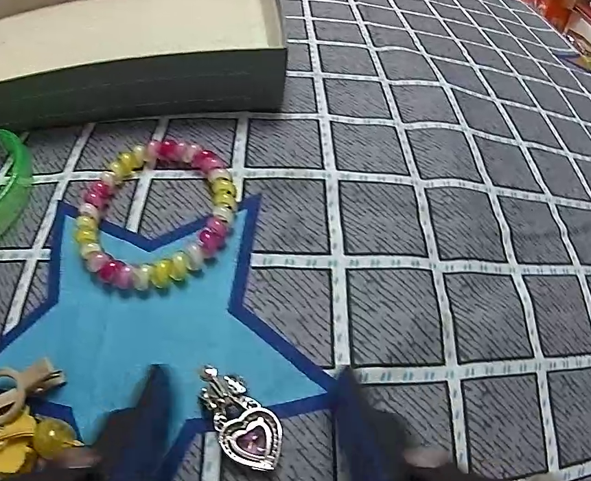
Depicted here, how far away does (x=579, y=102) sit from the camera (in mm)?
266

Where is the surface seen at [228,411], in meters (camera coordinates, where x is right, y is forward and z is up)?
(-0.019, 0.116, -0.050)

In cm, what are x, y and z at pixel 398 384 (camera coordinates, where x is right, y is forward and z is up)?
(3.4, 12.8, -4.5)

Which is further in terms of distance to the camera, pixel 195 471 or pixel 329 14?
pixel 329 14

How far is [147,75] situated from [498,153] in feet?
0.590

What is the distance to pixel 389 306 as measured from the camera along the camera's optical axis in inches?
5.68

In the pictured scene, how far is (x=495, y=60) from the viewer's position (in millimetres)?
279

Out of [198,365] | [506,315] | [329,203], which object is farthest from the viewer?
[329,203]

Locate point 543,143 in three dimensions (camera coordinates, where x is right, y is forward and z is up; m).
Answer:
(0.151, 0.219, 0.060)

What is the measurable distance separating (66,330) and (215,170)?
8.5cm

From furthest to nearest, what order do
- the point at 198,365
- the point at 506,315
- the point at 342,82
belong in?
the point at 342,82
the point at 506,315
the point at 198,365

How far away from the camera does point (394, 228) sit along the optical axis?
0.547 ft

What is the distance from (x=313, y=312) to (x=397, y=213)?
59 millimetres

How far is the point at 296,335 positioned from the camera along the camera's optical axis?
13.6cm

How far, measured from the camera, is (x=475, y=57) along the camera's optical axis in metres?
0.275

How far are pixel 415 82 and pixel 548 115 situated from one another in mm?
100

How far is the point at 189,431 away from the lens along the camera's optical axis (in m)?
0.113

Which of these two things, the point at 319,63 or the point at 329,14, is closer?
the point at 319,63

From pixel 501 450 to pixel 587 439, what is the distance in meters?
0.043

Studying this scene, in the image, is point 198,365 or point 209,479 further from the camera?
point 198,365

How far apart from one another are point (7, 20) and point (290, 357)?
0.382m

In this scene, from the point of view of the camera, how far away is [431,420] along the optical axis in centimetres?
12.1

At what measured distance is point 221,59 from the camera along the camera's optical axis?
177mm
